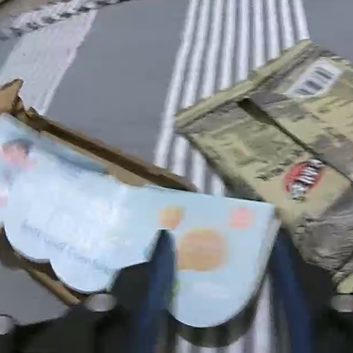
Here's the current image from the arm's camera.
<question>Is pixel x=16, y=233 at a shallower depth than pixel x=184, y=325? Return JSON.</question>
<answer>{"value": false}</answer>
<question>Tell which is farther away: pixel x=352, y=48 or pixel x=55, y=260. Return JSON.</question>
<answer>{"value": "pixel x=352, y=48"}</answer>
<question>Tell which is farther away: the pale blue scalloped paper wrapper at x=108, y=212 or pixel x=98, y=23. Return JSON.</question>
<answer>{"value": "pixel x=98, y=23"}</answer>
